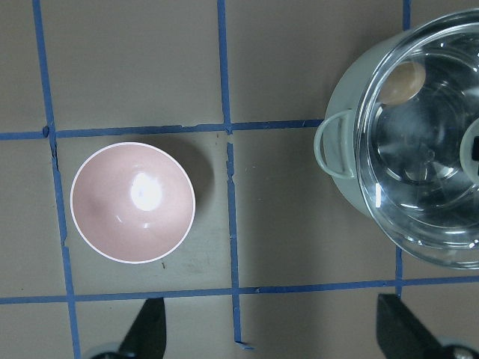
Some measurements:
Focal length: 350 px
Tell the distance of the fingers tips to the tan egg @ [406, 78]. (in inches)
13.1
